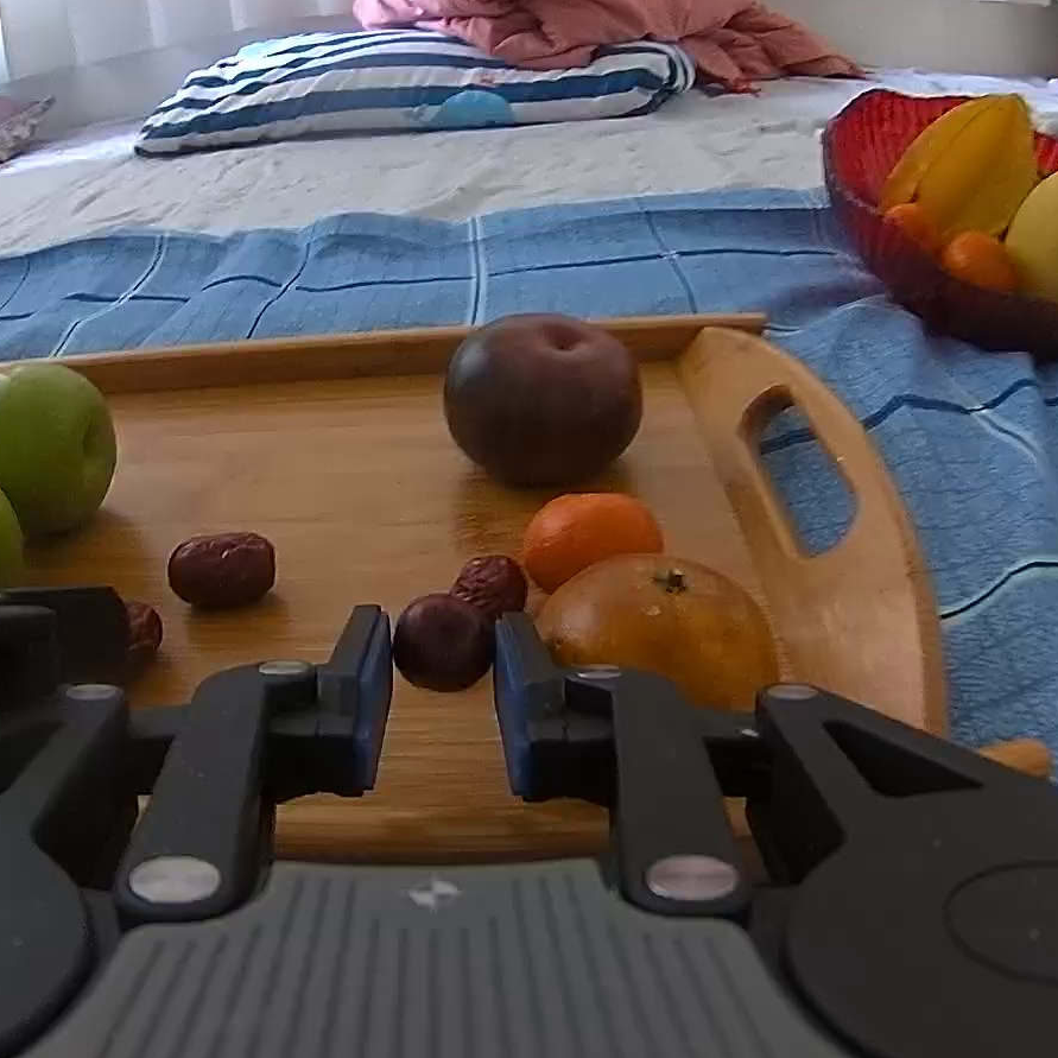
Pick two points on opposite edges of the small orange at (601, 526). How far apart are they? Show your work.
Physical size ~ 3.3 cm
Edge pixels: (522, 555), (648, 509)
Size in the image = sqrt((648 - 522)**2 + (555 - 509)**2) = 134 px
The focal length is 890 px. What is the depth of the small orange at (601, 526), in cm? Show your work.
Distance from the camera = focal length * physical size / size in the image = 890 * 3.3 / 134 = 21.9 cm
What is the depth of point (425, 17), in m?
1.087
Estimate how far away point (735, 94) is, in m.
1.097
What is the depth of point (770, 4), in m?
1.370
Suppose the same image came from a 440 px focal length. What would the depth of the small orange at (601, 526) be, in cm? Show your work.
Distance from the camera = focal length * physical size / size in the image = 440 * 3.3 / 134 = 10.8 cm
